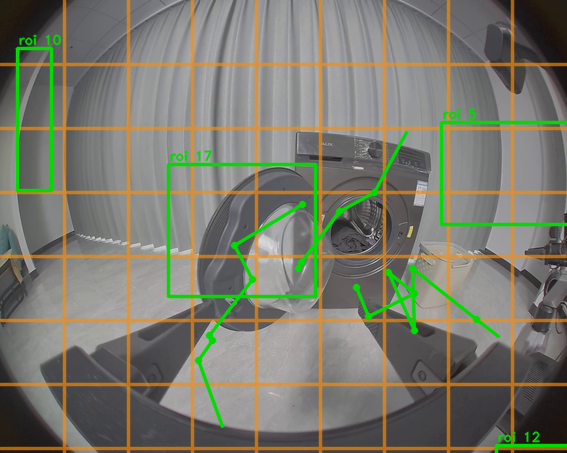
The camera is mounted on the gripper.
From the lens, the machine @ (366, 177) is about 0.53 meters away.
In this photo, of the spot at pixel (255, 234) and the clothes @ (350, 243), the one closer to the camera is the spot at pixel (255, 234).
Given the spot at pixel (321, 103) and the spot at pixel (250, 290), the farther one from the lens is the spot at pixel (321, 103).
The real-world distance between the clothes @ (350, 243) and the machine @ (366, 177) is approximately 0.36 meters.
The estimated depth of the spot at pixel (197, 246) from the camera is 1.24 meters.
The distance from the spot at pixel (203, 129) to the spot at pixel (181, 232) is 0.88 meters.
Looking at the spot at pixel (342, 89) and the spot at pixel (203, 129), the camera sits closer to the spot at pixel (342, 89).
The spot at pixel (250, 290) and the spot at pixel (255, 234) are 0.12 meters apart.
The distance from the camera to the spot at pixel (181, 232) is 1.21 meters.
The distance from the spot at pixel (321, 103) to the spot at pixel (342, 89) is 0.20 meters.
